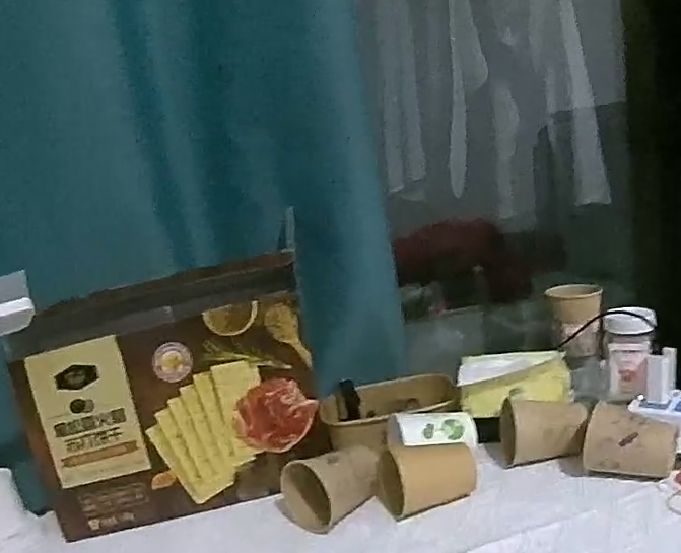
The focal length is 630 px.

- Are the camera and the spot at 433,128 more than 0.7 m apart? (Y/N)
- Y
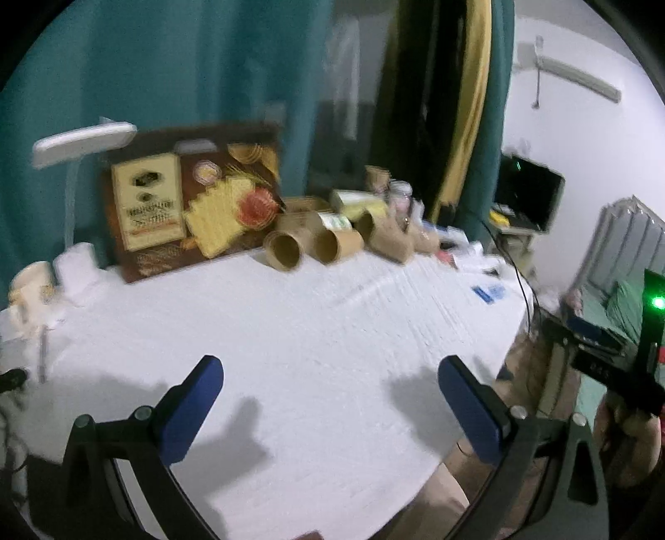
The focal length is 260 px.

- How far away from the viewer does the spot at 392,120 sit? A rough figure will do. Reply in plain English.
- In this image, the depth of the spot at 392,120 is roughly 1.08 m.
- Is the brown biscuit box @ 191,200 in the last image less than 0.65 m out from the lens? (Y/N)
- Y
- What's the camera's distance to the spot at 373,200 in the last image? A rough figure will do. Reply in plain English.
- The distance from the camera to the spot at 373,200 in the last image comes out to 0.61 m.
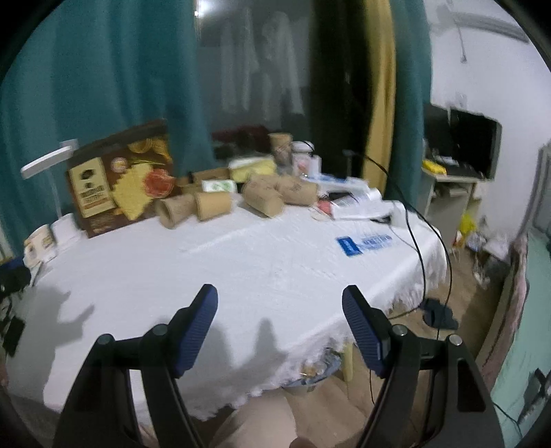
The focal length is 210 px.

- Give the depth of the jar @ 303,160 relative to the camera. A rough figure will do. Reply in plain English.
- The range from the camera to the jar @ 303,160 is 0.63 m.
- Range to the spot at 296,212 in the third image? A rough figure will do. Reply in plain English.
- The spot at 296,212 in the third image sits 0.48 m from the camera.
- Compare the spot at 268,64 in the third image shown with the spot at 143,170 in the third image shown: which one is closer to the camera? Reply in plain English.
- Between the spot at 268,64 in the third image shown and the spot at 143,170 in the third image shown, the one closer to the camera is the spot at 143,170 in the third image shown.
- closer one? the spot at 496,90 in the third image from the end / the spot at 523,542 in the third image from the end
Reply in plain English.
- Depth-wise, of the spot at 496,90 in the third image from the end and the spot at 523,542 in the third image from the end, the nearer is the spot at 523,542 in the third image from the end.
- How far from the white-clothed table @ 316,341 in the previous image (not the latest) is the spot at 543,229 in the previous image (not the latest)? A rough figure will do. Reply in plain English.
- Going straight from the spot at 543,229 in the previous image (not the latest) to the white-clothed table @ 316,341 in the previous image (not the latest) covers 1.86 m.
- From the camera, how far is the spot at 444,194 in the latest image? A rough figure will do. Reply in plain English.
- The estimated depth of the spot at 444,194 in the latest image from the camera is 0.90 m.
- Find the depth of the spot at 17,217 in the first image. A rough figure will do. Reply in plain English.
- The scene depth at the spot at 17,217 in the first image is 0.69 m.
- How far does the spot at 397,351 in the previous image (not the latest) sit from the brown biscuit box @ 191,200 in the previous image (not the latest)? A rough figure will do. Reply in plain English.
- Measured in 3D, the distance from the brown biscuit box @ 191,200 in the previous image (not the latest) to the spot at 397,351 in the previous image (not the latest) is 0.41 m.
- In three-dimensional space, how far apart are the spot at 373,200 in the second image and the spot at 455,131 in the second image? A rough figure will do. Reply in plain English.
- Measured point to point, the spot at 373,200 in the second image and the spot at 455,131 in the second image are 0.69 m apart.
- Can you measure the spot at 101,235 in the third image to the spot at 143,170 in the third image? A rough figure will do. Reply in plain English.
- The distance from the spot at 101,235 in the third image to the spot at 143,170 in the third image is 0.24 m.
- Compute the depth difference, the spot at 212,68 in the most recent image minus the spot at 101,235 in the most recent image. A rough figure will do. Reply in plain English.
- The front-to-back separation from the spot at 101,235 in the most recent image back to the spot at 212,68 in the most recent image is 0.48 m.
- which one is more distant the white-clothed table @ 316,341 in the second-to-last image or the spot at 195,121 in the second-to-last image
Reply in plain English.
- Comparing the white-clothed table @ 316,341 in the second-to-last image with the spot at 195,121 in the second-to-last image, the object at greater depth is the spot at 195,121 in the second-to-last image.
